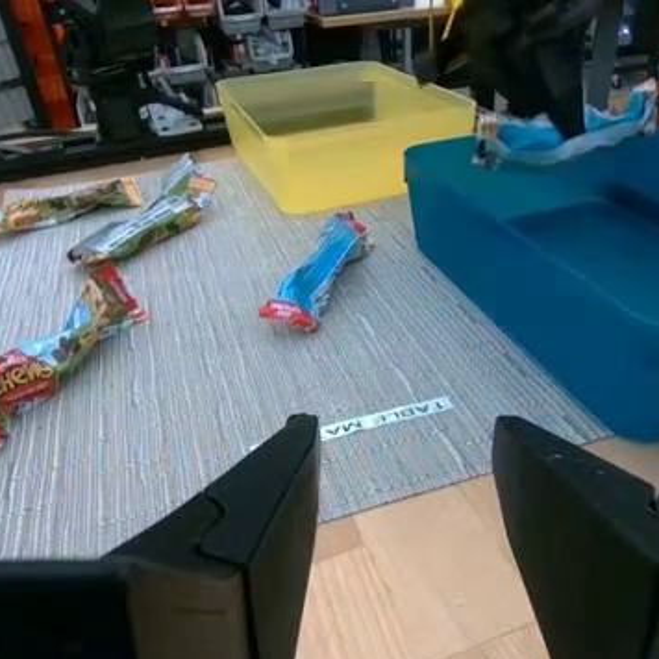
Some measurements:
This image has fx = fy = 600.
How far is the small white label at <385, 417> from the end effector fingertips? approximately 0.190 m
